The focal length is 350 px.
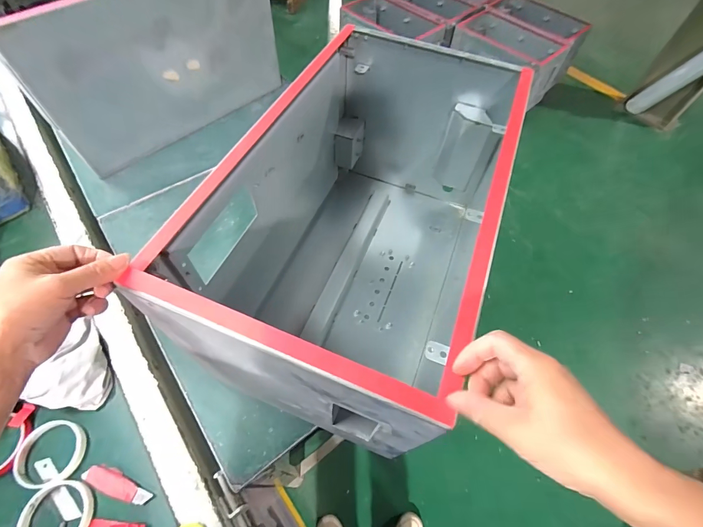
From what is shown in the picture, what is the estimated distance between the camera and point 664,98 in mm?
2090

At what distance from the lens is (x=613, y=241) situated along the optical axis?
1595 millimetres

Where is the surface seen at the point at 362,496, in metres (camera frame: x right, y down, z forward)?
(0.034, 0.729, 1.097)

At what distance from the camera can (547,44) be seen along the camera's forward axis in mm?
1966

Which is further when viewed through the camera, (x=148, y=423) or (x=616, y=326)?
(x=616, y=326)

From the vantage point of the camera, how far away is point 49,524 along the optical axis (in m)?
0.46

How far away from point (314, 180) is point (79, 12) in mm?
477

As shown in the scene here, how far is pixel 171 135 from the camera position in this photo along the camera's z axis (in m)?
0.84

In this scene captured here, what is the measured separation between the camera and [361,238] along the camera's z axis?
0.72 m

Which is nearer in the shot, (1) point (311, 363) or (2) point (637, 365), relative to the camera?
(1) point (311, 363)

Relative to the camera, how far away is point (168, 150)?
2.785 feet

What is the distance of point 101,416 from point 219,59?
0.77m

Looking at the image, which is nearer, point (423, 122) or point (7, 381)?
point (7, 381)

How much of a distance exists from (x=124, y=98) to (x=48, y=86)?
0.12 m

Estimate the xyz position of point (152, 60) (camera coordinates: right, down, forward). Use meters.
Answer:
(-0.408, -0.416, 0.719)

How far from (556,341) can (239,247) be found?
1.41 meters

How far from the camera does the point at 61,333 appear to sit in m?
0.28

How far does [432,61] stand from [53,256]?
574mm

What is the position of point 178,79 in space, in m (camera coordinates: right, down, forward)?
(-0.384, -0.409, 0.781)

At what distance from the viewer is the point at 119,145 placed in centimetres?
76.1

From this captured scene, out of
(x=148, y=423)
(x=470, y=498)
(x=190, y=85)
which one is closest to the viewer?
(x=148, y=423)

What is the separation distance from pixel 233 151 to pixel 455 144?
40.2cm

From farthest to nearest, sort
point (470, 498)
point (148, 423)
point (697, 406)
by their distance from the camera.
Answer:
point (697, 406), point (470, 498), point (148, 423)
